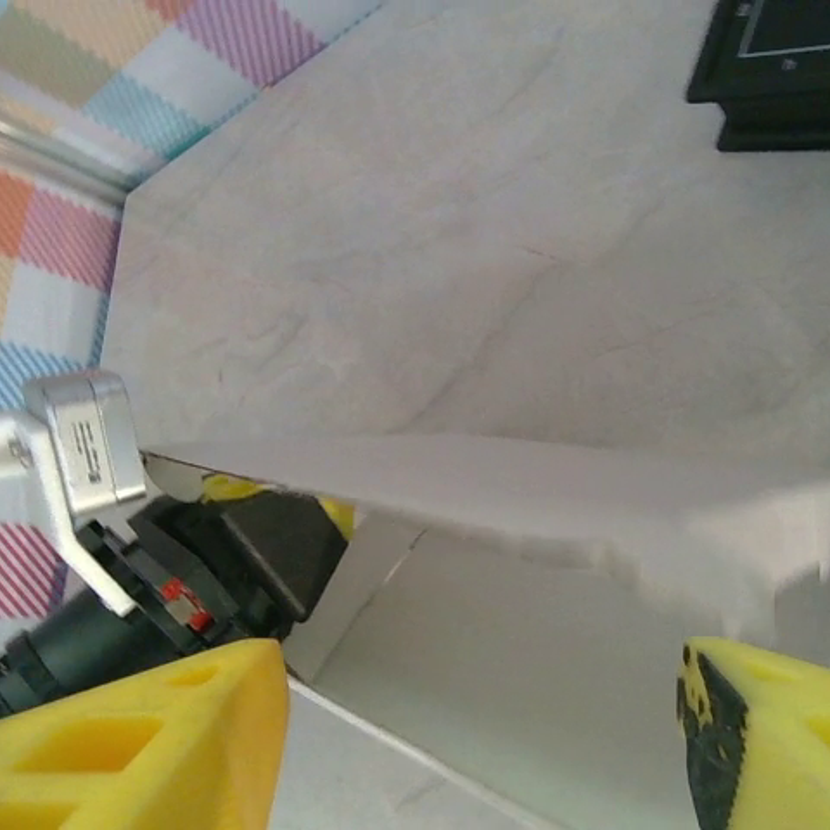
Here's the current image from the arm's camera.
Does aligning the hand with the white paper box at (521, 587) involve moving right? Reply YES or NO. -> YES
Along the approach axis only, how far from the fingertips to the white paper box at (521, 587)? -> 186 mm
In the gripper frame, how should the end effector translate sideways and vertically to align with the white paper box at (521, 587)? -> right 22 mm and down 142 mm
